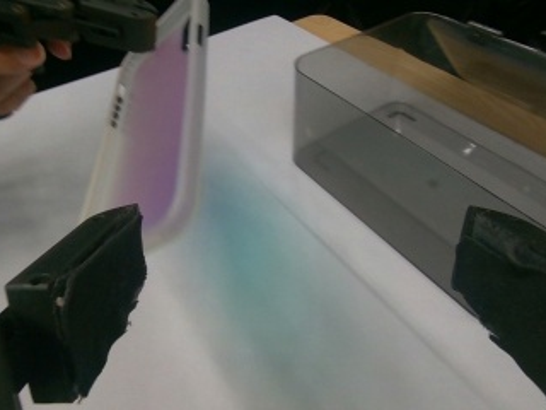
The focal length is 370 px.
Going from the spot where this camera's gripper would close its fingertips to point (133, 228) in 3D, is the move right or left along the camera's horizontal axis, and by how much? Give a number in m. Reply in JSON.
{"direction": "left", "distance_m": 0.036}

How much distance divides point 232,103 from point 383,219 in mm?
233

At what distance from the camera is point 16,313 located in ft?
0.19

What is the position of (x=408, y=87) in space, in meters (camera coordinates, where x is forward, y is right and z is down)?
(0.427, 0.154, -0.134)

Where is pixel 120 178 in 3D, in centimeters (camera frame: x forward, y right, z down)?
(19.1, -8.0, -1.4)

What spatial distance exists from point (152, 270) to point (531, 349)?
257mm

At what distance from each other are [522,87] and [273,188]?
232 mm

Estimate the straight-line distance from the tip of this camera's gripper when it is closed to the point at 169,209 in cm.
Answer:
6.7

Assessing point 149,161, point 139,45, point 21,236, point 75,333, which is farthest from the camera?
point 21,236

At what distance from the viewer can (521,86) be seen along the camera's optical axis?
12.82 inches

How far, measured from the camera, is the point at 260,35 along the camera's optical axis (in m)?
0.55

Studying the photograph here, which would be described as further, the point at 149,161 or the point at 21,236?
the point at 21,236

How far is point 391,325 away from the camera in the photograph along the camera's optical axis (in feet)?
0.84

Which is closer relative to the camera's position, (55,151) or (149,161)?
(149,161)

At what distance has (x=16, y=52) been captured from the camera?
0.637 feet

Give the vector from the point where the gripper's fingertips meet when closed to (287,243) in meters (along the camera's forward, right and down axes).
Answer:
(0.188, 0.006, 0.025)

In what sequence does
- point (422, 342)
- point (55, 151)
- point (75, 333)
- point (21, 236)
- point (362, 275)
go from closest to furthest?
point (75, 333), point (422, 342), point (362, 275), point (21, 236), point (55, 151)

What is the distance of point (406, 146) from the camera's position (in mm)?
234

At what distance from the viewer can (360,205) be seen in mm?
304

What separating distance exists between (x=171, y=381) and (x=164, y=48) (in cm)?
20.3

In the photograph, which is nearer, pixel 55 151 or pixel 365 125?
pixel 365 125

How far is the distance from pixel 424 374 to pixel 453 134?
25.4 cm

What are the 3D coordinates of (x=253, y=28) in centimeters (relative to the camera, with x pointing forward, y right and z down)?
(56.4, -3.0, -27.0)

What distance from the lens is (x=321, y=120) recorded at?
0.960 ft

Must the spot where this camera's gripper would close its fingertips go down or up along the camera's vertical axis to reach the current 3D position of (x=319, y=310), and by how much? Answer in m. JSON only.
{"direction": "down", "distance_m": 0.068}

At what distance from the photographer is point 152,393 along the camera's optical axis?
227mm

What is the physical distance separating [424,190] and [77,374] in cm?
22.4
